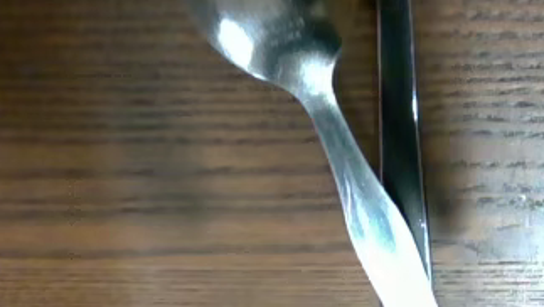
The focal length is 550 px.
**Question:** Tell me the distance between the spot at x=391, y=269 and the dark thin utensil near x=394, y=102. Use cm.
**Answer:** 3.5 cm

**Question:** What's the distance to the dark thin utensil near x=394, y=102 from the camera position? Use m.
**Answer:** 0.094 m

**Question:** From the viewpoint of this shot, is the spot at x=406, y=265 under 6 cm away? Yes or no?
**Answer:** no

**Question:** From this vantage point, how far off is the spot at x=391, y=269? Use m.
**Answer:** 0.108 m

